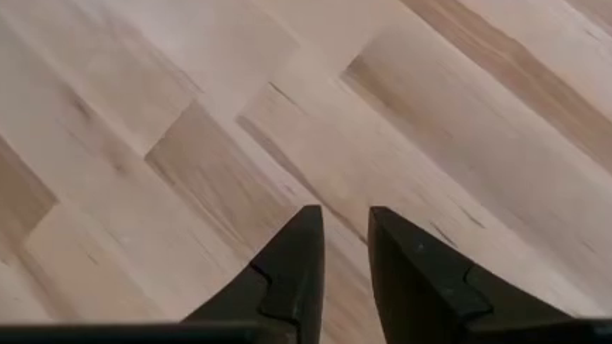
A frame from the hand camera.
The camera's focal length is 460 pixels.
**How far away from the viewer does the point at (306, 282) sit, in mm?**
Estimated at 69 mm.

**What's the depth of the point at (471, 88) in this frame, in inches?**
Approximately 7.6 in.

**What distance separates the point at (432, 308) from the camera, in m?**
Approximately 0.068 m.

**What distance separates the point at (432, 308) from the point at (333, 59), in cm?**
About 15.2 cm apart.

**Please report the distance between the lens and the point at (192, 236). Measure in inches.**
Looks like 8.4 in.

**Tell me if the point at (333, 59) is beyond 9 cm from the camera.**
yep

